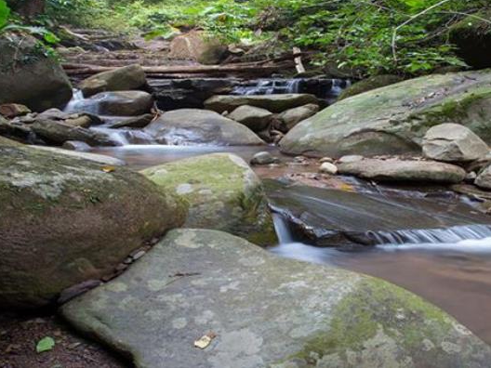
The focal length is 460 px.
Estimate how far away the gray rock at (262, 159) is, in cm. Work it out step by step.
Edges: (250, 159), (279, 159)
Physical span ≈ 37.6 cm
Span in the image = 279 - 250 = 29 px
Depth = focal length * physical span / span in the image = 460 * 37.6 / 29 = 596.4 cm
